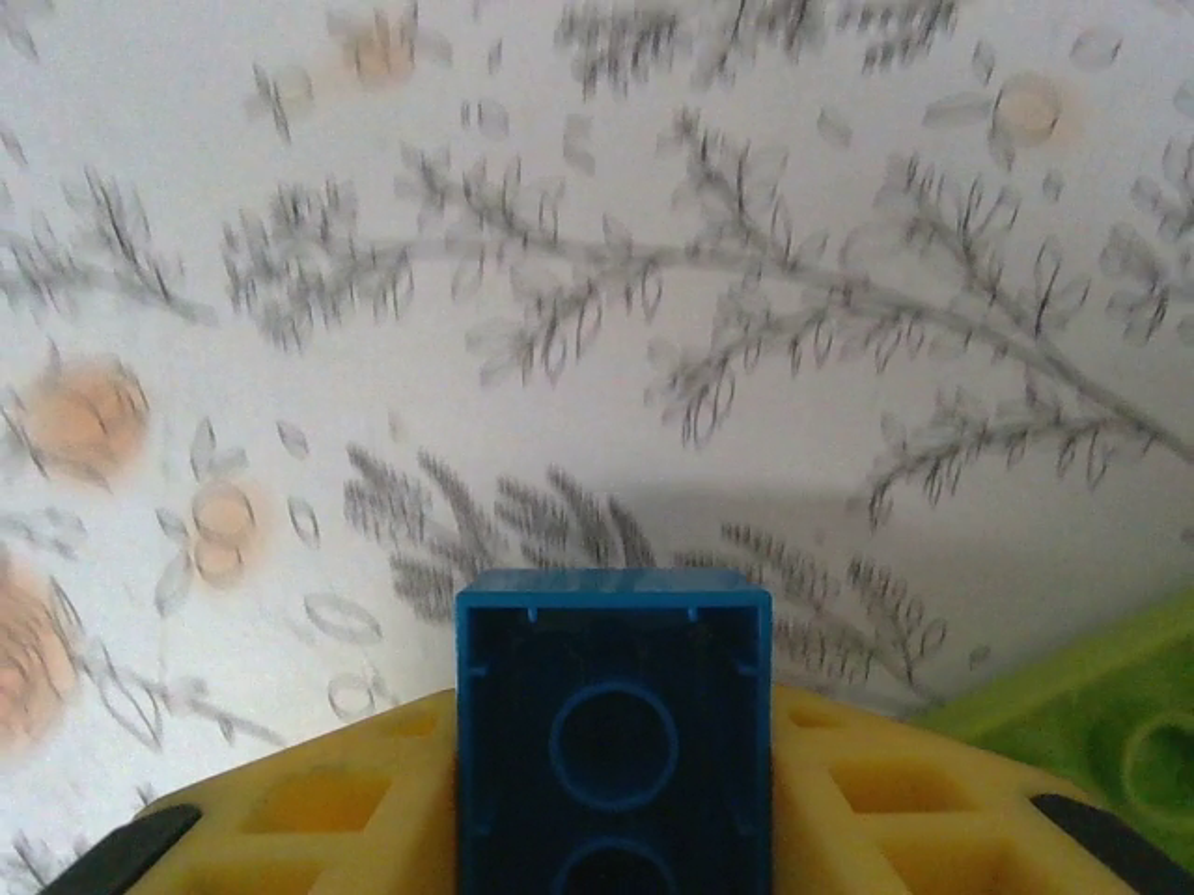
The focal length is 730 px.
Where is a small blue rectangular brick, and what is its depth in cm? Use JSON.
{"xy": [616, 688], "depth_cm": 7.5}
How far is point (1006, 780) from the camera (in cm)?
6.5
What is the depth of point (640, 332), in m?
0.104
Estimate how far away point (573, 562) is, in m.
0.102
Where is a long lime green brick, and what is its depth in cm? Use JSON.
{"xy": [1101, 713], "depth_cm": 8.9}
